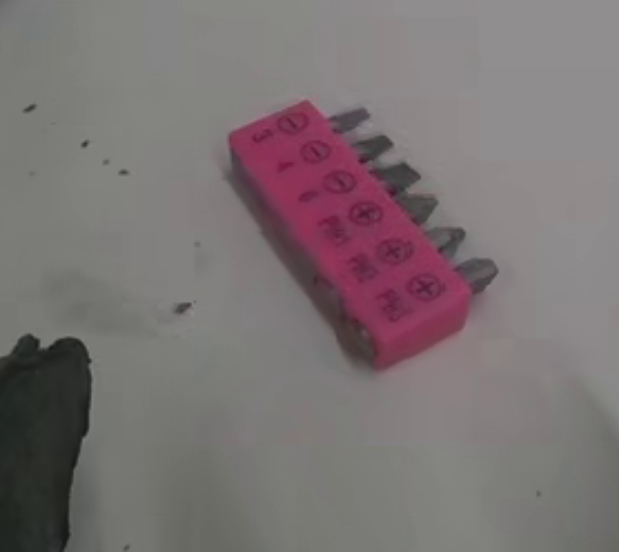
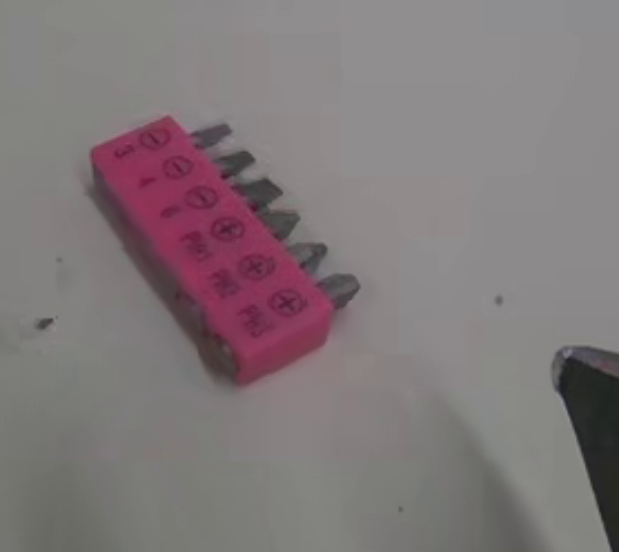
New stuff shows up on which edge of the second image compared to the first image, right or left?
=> right
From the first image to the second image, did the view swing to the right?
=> yes
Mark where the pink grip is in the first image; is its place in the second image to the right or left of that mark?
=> left
